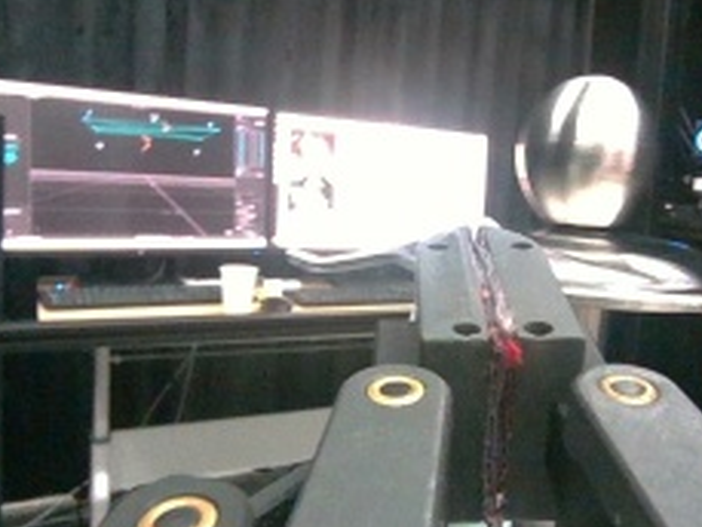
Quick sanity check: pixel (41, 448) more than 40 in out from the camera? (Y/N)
Y
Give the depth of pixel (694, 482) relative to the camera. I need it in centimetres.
Approximately 5.6 cm.
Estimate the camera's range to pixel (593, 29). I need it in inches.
58.2 in, roughly.
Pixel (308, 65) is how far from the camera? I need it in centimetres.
206.7 cm or so.
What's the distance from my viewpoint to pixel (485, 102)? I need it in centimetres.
Pixel (485, 102) sits about 234.1 cm away.
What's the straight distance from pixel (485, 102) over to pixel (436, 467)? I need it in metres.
They're about 2.402 m apart.
